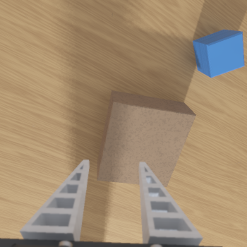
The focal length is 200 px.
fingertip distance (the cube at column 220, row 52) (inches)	5.8
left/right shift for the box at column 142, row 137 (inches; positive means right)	+1.1
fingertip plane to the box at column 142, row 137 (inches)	3.2
